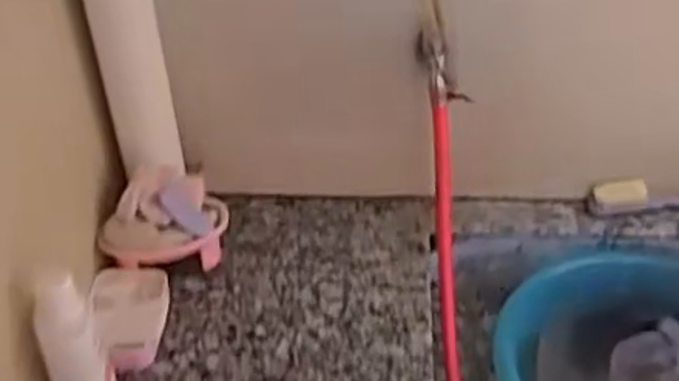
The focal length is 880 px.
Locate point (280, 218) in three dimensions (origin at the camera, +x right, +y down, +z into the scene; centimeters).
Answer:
(-8.0, 3.7, 117.9)

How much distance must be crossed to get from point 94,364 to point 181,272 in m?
0.254

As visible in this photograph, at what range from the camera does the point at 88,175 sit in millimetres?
1011

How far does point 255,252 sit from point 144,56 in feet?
0.925

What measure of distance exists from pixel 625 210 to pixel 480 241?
18.8 cm

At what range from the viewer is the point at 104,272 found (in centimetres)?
105.9

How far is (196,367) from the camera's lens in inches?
38.89

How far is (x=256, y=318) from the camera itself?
3.429 feet

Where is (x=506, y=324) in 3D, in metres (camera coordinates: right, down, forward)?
(0.203, 0.163, 1.079)

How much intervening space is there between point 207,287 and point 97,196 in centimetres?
17.3

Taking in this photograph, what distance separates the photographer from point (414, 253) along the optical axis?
112.8 cm

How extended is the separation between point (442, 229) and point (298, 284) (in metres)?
0.189

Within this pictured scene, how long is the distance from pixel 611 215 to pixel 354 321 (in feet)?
1.216

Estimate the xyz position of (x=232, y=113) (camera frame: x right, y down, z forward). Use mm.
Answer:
(-150, -108, 1233)

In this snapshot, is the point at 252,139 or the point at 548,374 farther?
the point at 252,139

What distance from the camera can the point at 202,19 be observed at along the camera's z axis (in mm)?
1182

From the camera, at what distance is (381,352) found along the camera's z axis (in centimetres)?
100.5

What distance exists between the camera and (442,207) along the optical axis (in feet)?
3.546

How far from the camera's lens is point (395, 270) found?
1105 mm

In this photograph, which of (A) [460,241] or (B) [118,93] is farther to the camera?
(A) [460,241]
